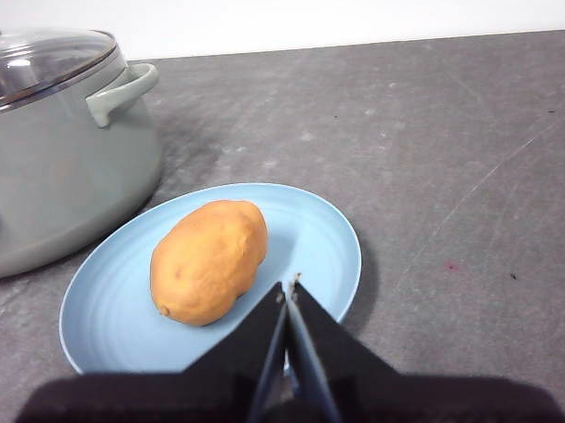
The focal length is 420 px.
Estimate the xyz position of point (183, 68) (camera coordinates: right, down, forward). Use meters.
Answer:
(-0.178, -0.259, 0.762)

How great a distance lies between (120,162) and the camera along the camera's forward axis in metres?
0.347

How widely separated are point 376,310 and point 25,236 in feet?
0.829

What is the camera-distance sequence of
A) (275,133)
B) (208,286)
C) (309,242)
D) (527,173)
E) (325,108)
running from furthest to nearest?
(325,108) → (275,133) → (527,173) → (309,242) → (208,286)

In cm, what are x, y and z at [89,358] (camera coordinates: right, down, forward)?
(-11.3, 8.7, 25.0)

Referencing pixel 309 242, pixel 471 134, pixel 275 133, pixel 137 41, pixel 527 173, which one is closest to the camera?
pixel 309 242

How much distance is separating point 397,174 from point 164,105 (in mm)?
391

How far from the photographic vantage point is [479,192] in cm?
33.7

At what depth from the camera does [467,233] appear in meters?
0.302

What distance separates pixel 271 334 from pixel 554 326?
0.684ft

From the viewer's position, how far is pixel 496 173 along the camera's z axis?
13.87 inches

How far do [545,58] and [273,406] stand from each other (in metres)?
0.605

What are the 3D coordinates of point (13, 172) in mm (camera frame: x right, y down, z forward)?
(-182, -27, 288)

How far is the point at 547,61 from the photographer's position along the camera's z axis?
519 mm

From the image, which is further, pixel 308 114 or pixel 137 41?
pixel 137 41

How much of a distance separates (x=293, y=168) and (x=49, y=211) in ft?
0.705

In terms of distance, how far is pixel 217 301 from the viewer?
0.829ft

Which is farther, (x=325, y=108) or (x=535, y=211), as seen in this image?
(x=325, y=108)

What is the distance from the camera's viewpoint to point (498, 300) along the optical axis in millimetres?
252

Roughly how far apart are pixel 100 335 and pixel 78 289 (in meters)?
0.041

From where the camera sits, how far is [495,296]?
0.255m

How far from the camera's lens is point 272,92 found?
1.954 feet
